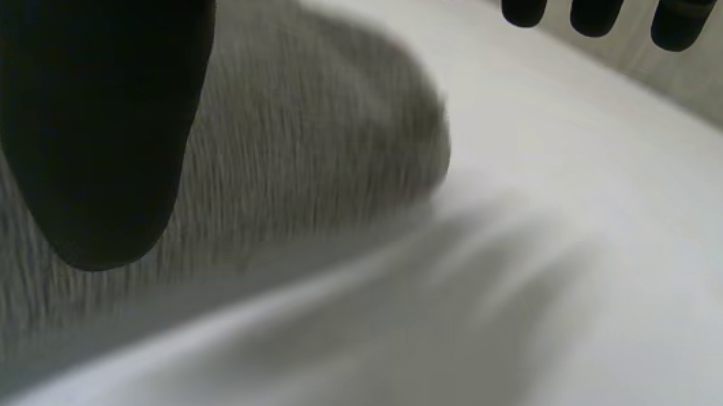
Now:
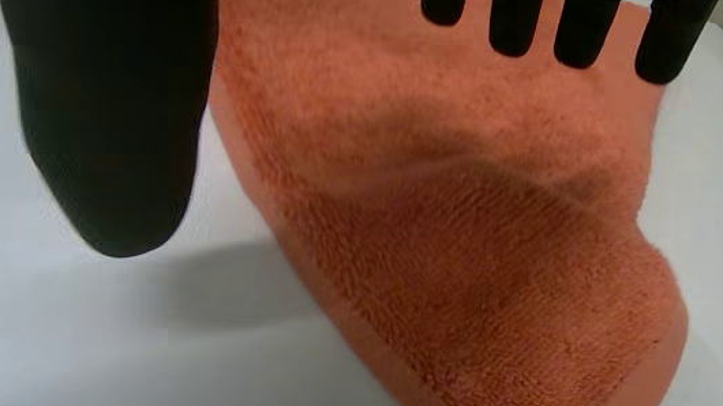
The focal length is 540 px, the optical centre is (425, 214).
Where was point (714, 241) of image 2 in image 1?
[585, 368]
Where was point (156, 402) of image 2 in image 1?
out of view
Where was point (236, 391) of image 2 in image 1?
out of view
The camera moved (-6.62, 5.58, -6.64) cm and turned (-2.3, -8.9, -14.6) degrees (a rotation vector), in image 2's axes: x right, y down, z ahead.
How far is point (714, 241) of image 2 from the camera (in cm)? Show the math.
In image 1: (585, 368)
Lens distortion: small
Without the rotation = (585, 368) rotated by (2.3, 8.9, 14.6) degrees = (633, 400)
Disparity in y = 400 - 241 = 159 px
Pixels from centre = 400 - 214 = 186 px
Depth = (focal length * move down - pixels from centre * move ahead) / disparity = (540 * 5.58 - 186 * (-6.64)) / 159 = (3013.2 - (-1235.04)) / 159 = 4248.24 / 159 = 26.7 cm
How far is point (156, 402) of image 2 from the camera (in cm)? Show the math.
In image 1: out of view, so can't triangulate
Depth ~ 13.8 cm
